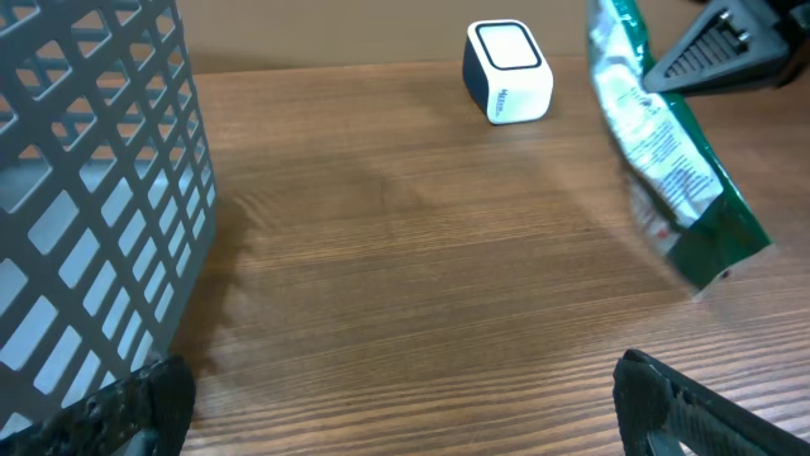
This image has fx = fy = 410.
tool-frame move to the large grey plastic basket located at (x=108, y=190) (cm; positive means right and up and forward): (-14, 0, 11)
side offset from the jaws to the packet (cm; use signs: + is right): 21
